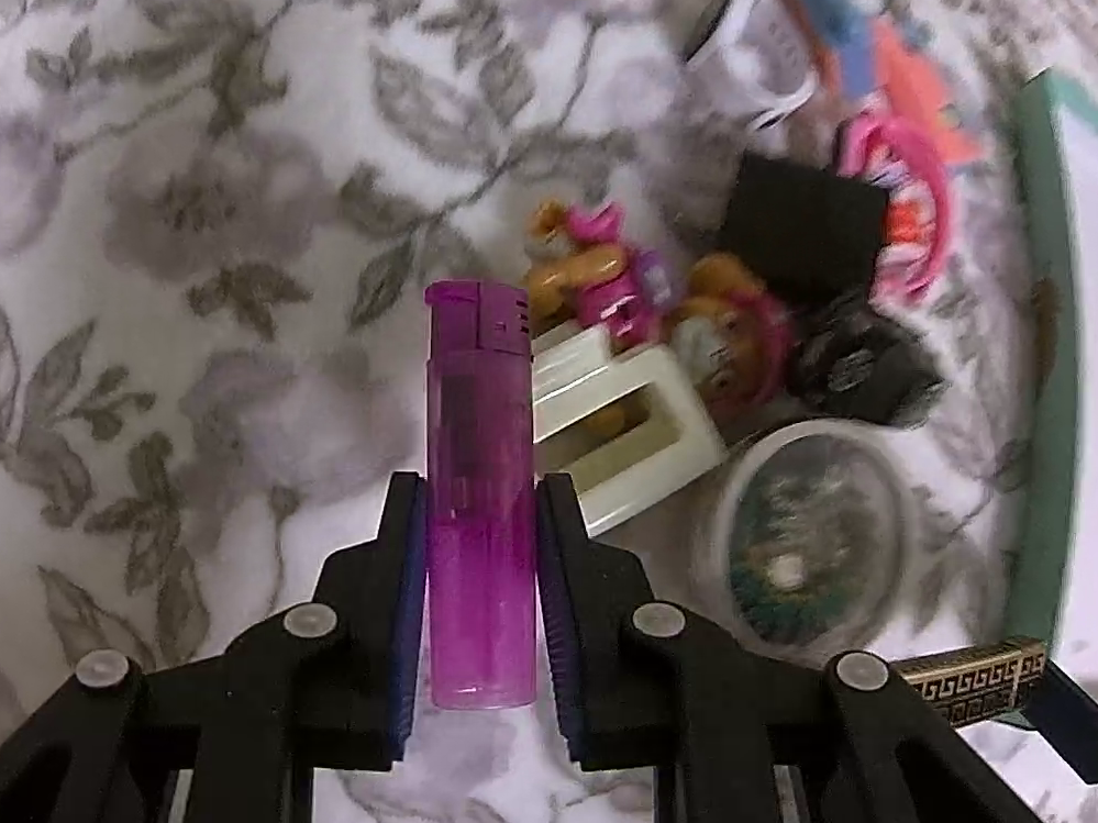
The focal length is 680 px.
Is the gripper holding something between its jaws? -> Yes, the gripper has a lighter between its jaws.
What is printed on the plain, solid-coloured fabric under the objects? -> The fabric isn't plain; it has a pattern of flowers and leaves.
How far back from the lens is the translucent purple lighter seen at (479,479)? [centimetres] Roughly is fine. Don't use digits. -> twelve centimetres
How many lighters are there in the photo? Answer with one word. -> One
gripper aperture needed for the translucent purple lighter seen at (479,479)? [centimetres] Roughly is fine. Don't use digits. -> two centimetres
